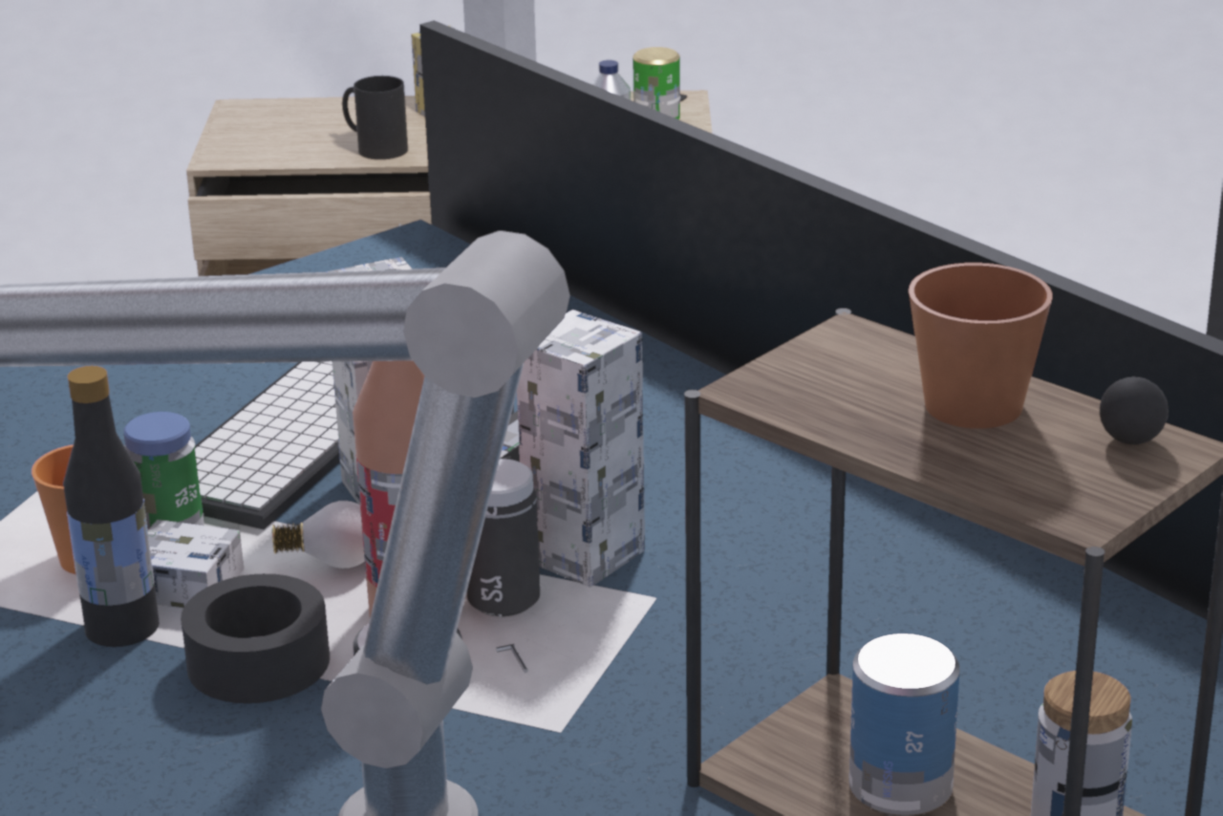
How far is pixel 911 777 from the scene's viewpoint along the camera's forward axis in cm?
164.1

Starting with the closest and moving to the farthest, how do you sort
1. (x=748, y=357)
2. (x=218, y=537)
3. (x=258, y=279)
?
1. (x=258, y=279)
2. (x=218, y=537)
3. (x=748, y=357)

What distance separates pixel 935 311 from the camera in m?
1.488

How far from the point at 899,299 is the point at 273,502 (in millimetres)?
583

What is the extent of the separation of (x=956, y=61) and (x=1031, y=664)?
154.52 inches

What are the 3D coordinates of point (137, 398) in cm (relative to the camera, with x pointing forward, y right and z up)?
(228.1, -45.9, 0.9)

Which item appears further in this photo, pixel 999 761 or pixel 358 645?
pixel 358 645

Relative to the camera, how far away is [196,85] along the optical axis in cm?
556.3

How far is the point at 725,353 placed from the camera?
2.328 m

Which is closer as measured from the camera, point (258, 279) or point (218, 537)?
point (258, 279)

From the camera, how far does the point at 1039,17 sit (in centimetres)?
588.0

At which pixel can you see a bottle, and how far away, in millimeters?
[107,521], 1843 millimeters

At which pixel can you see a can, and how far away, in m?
(903,724), 1.621 m

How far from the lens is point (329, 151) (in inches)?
143.11

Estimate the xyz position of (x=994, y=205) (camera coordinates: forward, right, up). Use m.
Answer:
(4.832, 0.784, 0.414)

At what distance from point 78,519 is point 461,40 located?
0.869 metres

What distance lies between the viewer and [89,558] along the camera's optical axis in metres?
1.860

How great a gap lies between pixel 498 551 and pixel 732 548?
0.230 metres

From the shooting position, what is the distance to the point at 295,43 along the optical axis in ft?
19.086
